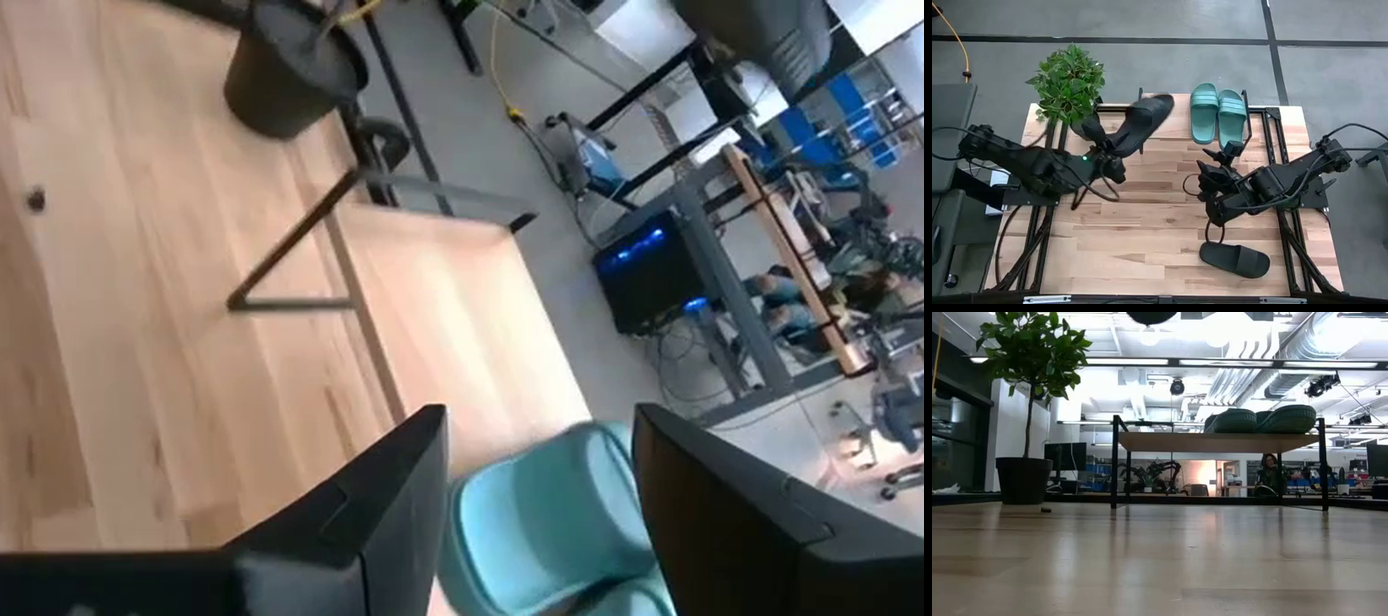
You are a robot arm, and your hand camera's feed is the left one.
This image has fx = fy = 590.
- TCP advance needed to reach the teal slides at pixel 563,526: 184 millimeters
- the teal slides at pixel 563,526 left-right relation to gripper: Right
